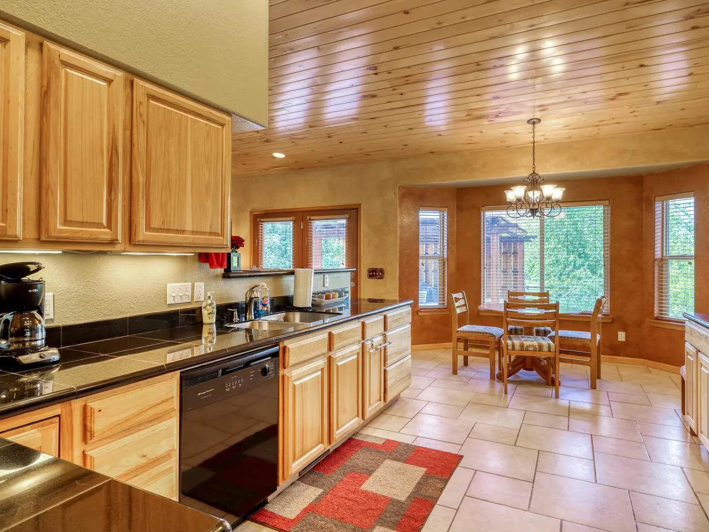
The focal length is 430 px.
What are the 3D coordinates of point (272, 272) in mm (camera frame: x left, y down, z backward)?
(605, 50, -3159)

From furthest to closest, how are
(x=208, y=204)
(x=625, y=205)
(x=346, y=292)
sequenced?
(x=625, y=205) > (x=346, y=292) > (x=208, y=204)

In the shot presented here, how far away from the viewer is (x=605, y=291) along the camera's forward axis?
5370 mm

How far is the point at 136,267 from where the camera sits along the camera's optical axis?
7.16 feet

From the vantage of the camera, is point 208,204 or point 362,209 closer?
point 208,204

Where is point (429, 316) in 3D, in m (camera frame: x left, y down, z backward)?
(-1.03, 0.70, -5.98)

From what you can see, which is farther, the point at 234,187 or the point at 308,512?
the point at 234,187

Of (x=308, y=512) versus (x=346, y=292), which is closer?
(x=308, y=512)

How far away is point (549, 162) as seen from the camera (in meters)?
5.01

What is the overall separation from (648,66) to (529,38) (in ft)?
3.49

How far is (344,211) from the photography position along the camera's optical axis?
20.4ft

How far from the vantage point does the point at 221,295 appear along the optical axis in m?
2.71

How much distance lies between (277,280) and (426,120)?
220cm

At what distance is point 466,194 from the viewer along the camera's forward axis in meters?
6.00

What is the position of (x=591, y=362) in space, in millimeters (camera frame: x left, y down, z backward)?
(-2305, 941, -4239)

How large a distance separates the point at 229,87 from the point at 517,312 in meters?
3.23

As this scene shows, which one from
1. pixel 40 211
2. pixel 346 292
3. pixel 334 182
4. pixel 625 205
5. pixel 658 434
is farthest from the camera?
pixel 334 182

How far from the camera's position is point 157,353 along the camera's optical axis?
1774mm

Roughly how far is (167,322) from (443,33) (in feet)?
7.72

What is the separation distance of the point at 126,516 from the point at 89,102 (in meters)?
1.53

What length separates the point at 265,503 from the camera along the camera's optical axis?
7.47 feet

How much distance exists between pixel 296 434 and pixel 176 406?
0.89 metres

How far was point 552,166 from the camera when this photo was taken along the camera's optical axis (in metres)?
5.00
